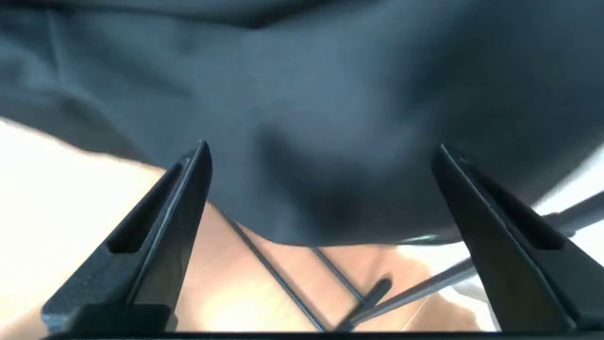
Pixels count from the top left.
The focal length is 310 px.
nearer to lens (the spot at (313, 315) / the spot at (411, 263)) ... The spot at (313, 315)
the spot at (34, 224) camera distance ... 40.7 in
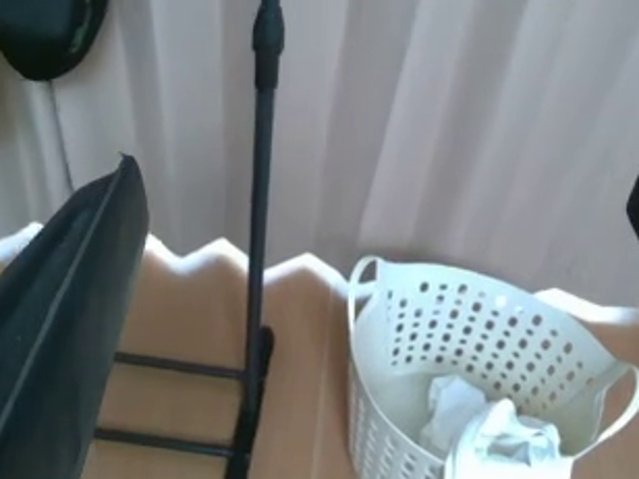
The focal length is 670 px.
nearer to lens (the spot at (291, 359) / the spot at (596, 75)) ... The spot at (596, 75)
the spot at (233, 415) camera distance ... 51.6 in
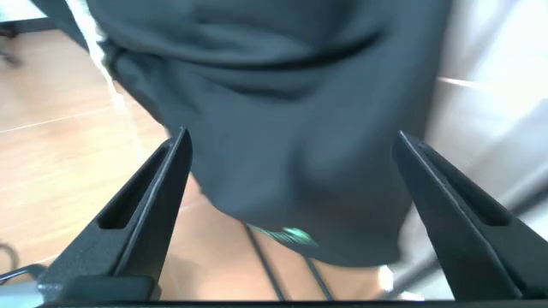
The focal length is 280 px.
the spot at (67, 233) camera distance ... 43.2 in
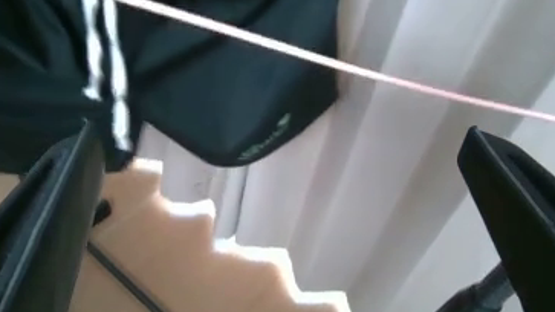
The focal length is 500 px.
the spot at (178, 221) camera distance ... 55.0 in
